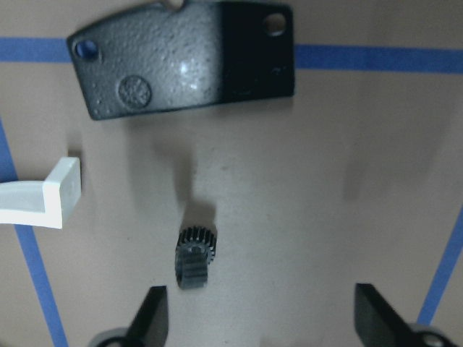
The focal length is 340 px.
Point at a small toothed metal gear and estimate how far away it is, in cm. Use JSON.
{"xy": [195, 249], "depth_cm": 17.9}
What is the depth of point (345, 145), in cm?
16.2
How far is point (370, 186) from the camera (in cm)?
17.3
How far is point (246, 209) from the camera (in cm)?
17.9
